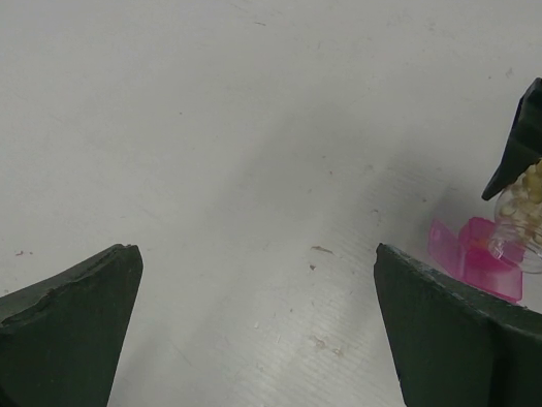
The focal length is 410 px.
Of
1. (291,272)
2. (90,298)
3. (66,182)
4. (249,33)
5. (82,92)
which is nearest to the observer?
(90,298)

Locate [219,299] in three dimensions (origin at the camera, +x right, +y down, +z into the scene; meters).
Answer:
(-0.035, 0.065, 0.275)

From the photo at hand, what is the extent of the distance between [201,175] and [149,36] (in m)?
0.182

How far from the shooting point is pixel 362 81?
1.296 feet

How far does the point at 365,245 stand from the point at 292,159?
0.093 metres

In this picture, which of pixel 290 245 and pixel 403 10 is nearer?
pixel 290 245

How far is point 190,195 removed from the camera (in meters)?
0.315

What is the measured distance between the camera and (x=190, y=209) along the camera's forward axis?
0.309 metres

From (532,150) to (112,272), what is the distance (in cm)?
21.9

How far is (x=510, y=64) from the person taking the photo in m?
0.423

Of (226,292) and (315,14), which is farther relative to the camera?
(315,14)

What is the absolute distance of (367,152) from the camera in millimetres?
350

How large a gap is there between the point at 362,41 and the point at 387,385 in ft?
1.085

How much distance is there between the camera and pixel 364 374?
0.845 ft

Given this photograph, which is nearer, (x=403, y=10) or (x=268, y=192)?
(x=268, y=192)

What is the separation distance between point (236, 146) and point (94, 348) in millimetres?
251

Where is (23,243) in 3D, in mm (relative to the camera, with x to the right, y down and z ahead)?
(-180, 29, 284)

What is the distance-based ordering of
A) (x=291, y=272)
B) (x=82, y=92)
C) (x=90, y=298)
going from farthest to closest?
(x=82, y=92)
(x=291, y=272)
(x=90, y=298)

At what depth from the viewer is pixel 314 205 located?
319 millimetres

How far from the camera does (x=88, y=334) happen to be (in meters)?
0.105

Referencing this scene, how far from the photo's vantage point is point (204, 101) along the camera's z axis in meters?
0.366

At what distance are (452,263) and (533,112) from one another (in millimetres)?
114

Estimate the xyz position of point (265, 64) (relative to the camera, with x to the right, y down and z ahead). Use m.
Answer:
(-0.005, -0.136, 0.398)
